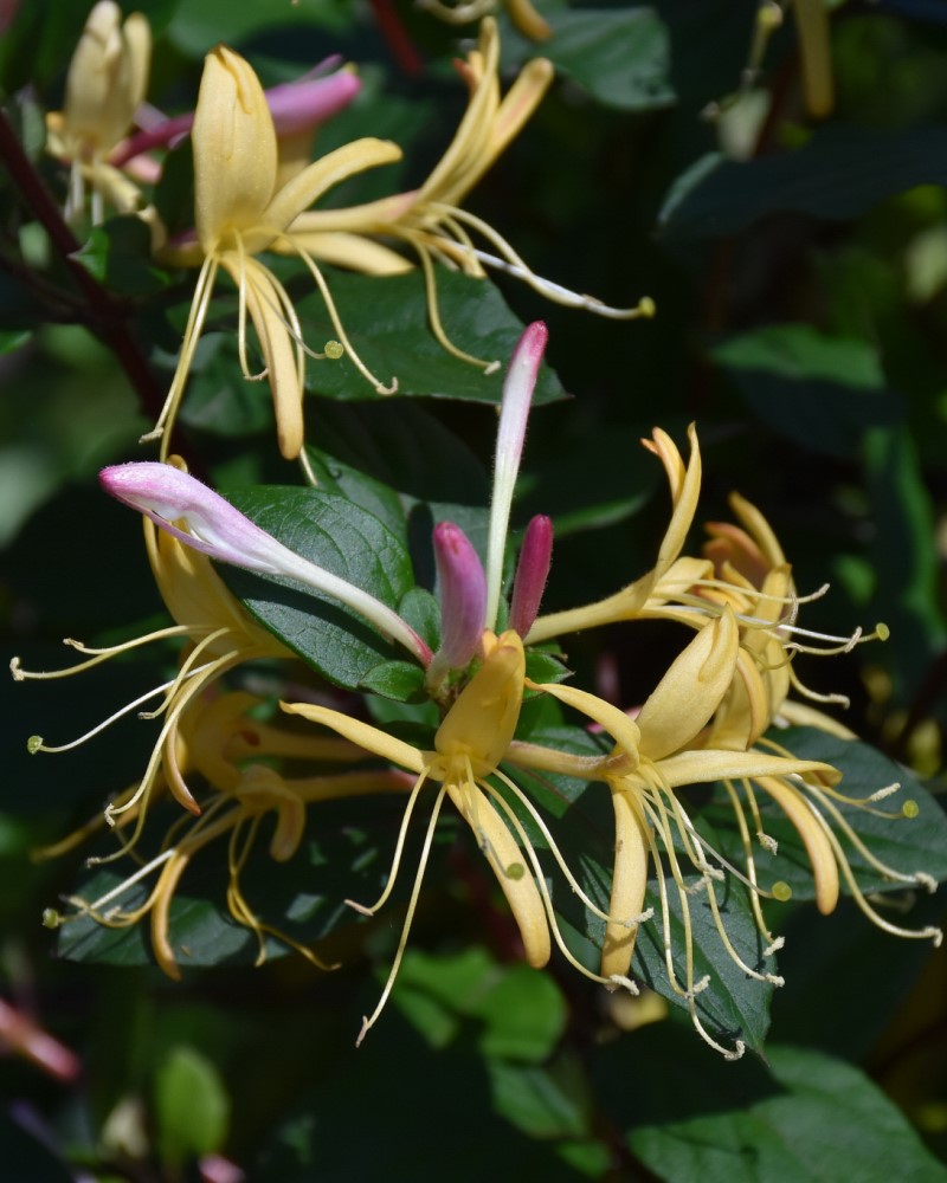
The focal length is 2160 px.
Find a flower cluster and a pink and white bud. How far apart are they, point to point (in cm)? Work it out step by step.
Flower cluster: pixel (490, 728), depth ≈ 22.1 cm
Pink and white bud: pixel (240, 541), depth ≈ 22.3 cm
Difference across the image ≈ 3.2 cm
Depth difference = 22.3 - 22.1 = 0.2 cm
Distance = √(difference across the image² + depth difference²) = √(3.2² + 0.2²) = 3.2 cm
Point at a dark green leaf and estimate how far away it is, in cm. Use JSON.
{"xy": [413, 340], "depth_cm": 26.0}
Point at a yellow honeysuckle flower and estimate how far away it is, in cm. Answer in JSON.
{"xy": [658, 801], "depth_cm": 22.4}
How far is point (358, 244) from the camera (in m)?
0.274
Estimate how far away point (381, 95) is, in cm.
34.5
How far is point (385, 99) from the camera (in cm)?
34.4
